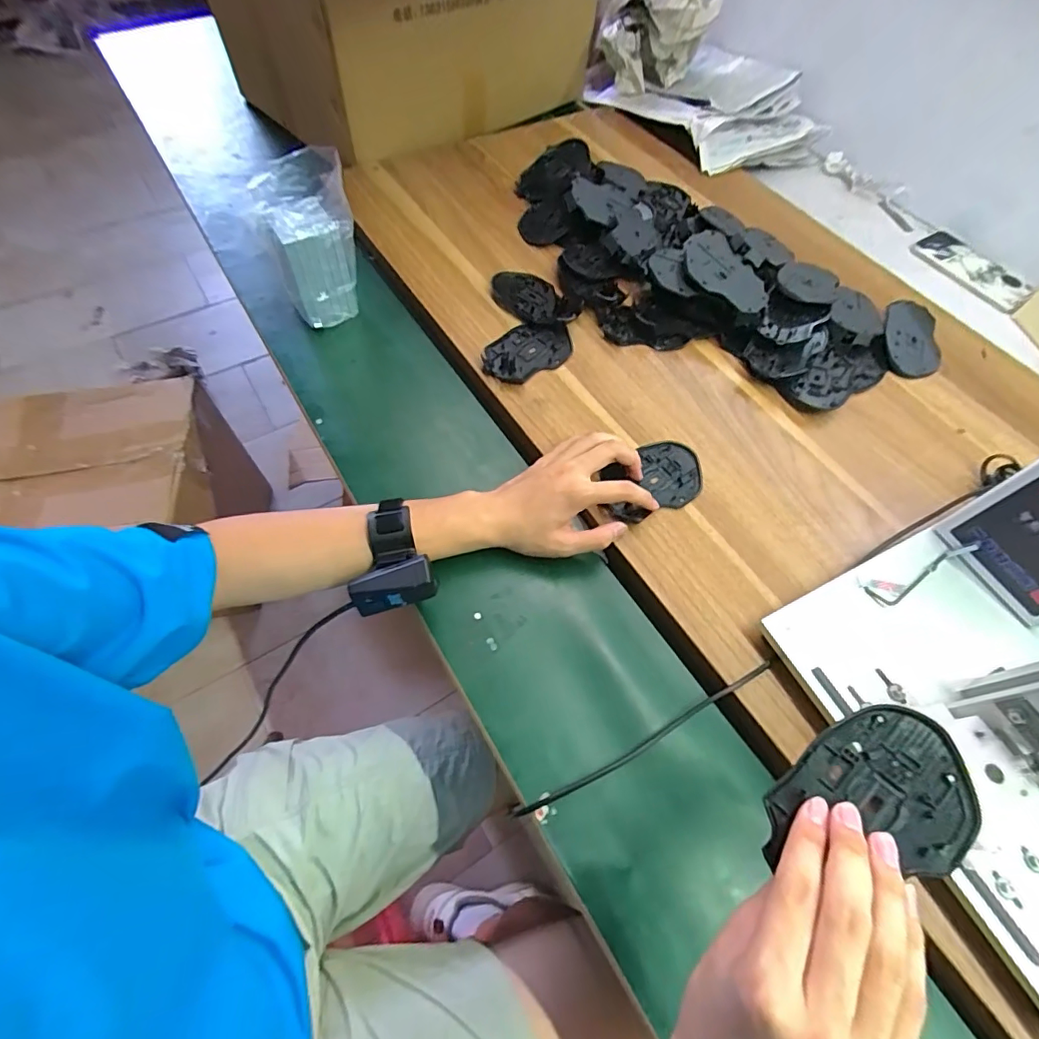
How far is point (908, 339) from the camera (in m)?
0.626
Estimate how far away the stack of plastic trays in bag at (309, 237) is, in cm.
57.6
